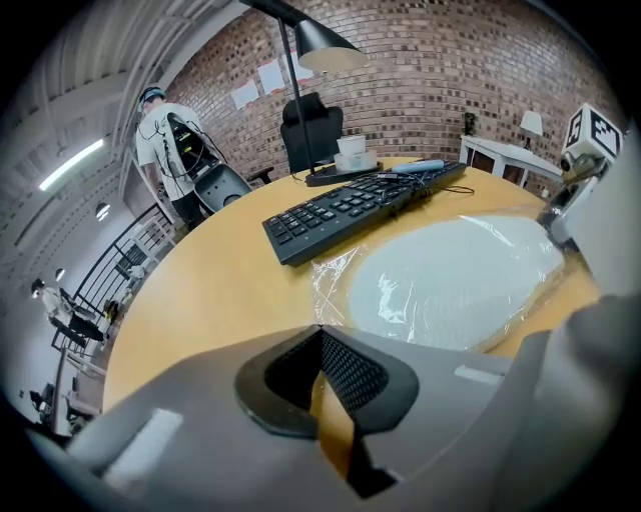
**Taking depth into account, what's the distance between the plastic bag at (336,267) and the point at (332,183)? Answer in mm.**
254 millimeters.

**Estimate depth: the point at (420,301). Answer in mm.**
101 millimeters.

